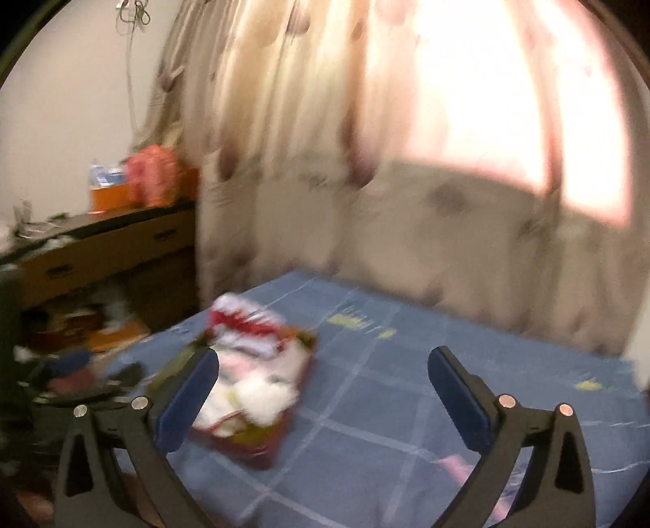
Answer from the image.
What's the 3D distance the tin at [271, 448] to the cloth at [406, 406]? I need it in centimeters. Estimated: 20.3 cm.
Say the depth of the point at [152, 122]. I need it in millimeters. That's 823 mm.
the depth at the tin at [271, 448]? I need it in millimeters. The camera is 204 mm from the tin at [271, 448].
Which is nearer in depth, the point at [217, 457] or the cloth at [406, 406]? Should be the point at [217, 457].
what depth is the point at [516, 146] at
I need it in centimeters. About 38.1 cm from the camera.
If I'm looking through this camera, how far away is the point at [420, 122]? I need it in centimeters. Close to 47.1 cm.
